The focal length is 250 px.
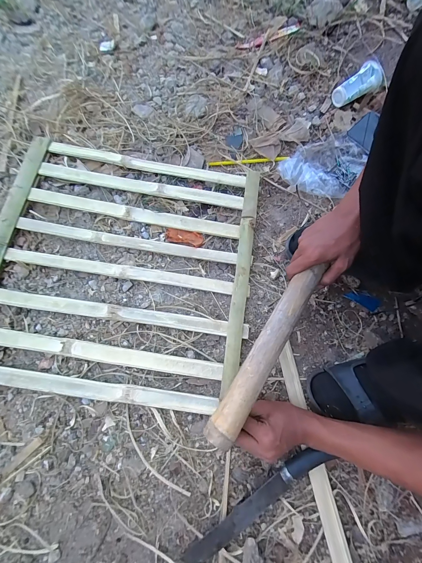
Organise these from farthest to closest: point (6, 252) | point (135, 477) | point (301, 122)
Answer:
point (301, 122) → point (6, 252) → point (135, 477)

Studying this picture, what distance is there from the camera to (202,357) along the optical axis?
45.2 centimetres

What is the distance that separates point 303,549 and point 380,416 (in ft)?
0.749

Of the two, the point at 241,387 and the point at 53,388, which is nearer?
the point at 241,387

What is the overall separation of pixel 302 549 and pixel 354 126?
0.836 m

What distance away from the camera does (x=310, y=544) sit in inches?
14.73

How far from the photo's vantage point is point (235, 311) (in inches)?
17.85

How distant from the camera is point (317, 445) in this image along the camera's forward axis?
0.369 m

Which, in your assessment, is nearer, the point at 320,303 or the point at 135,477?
the point at 135,477

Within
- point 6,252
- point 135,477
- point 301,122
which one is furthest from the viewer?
point 301,122

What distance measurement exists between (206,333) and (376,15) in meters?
1.051

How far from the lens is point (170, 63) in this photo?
2.201ft

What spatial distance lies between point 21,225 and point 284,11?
3.061 ft

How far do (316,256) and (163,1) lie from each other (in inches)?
38.39

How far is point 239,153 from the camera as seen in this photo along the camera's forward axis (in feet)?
1.932

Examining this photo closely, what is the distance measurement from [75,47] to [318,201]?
757 mm

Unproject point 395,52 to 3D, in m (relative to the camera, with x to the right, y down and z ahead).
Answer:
(0.490, -0.608, 0.660)

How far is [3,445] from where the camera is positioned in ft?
1.341

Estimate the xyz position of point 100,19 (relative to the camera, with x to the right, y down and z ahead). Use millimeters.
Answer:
(-305, -723, 686)

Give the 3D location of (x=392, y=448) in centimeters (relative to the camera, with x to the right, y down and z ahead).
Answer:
(22.2, 20.4, 30.4)

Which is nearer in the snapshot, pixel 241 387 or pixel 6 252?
pixel 241 387

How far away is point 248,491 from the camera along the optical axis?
1.292 ft

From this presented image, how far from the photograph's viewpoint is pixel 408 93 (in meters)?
0.204
